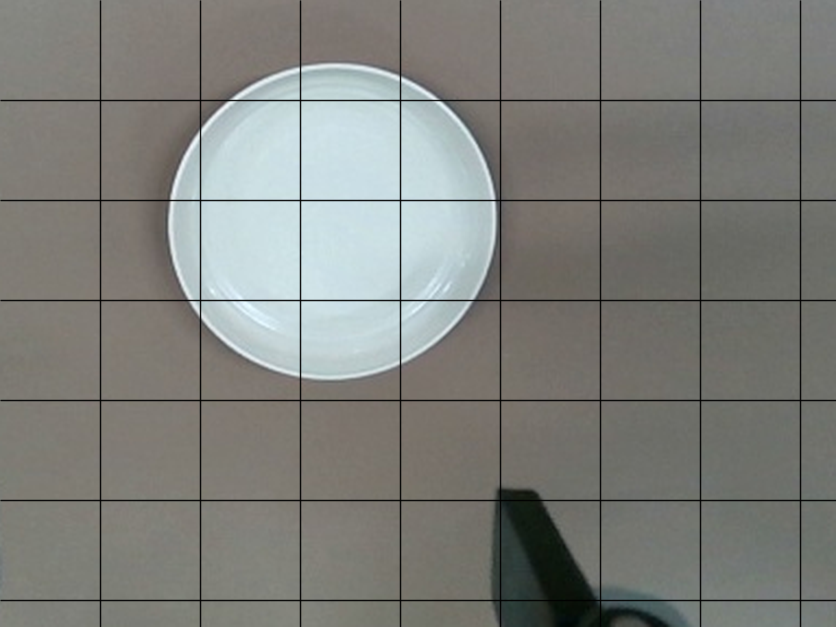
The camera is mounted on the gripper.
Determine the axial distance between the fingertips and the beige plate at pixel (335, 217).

The beige plate at pixel (335, 217) is 14.5 inches ahead.

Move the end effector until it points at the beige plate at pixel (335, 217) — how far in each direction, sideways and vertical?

It needs 1.2 inches to the right and 0.3 inches up.

